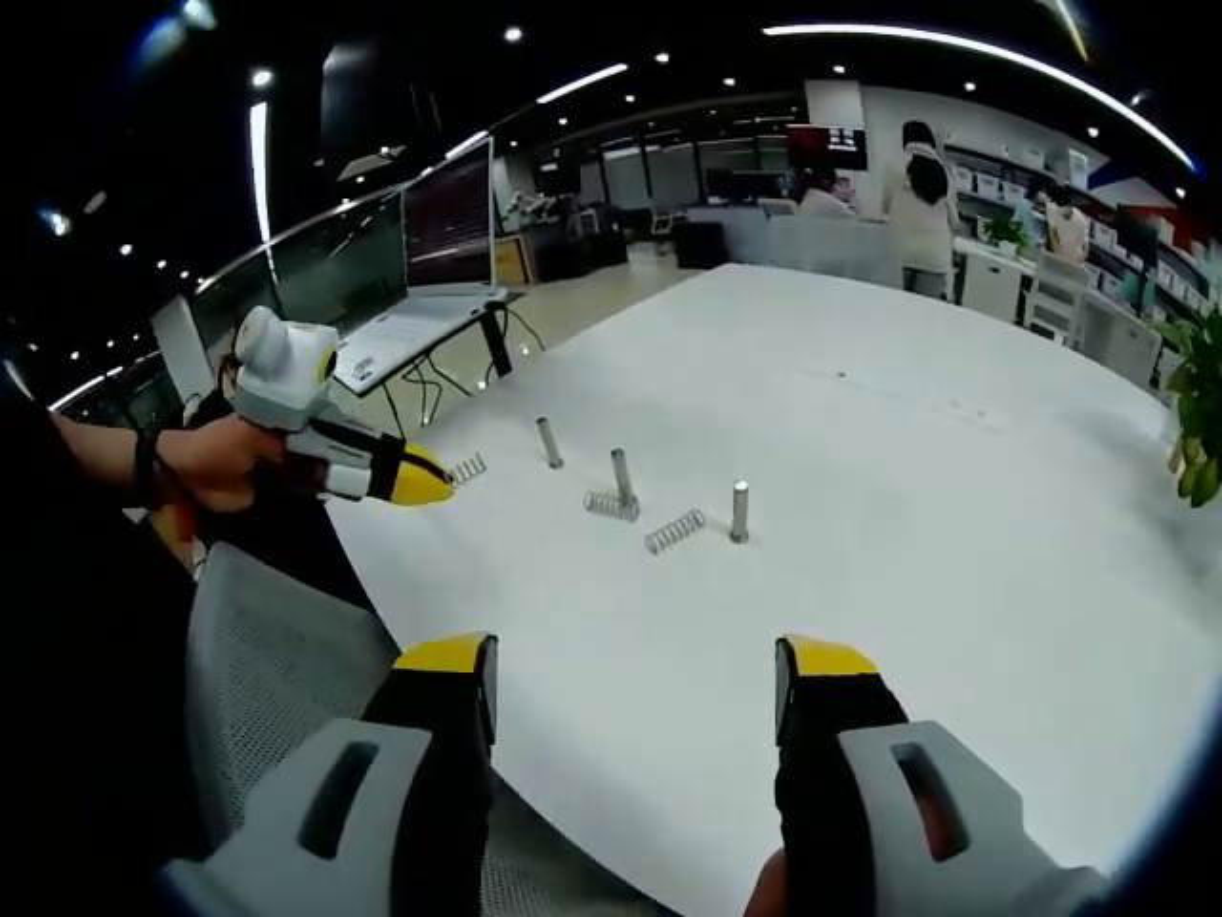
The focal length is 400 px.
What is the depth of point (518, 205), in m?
4.61
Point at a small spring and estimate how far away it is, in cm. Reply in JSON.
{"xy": [690, 524], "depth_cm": 34.1}
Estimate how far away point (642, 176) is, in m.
4.49
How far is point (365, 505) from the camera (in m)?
0.44
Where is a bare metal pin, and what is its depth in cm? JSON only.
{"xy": [545, 428], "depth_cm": 40.4}
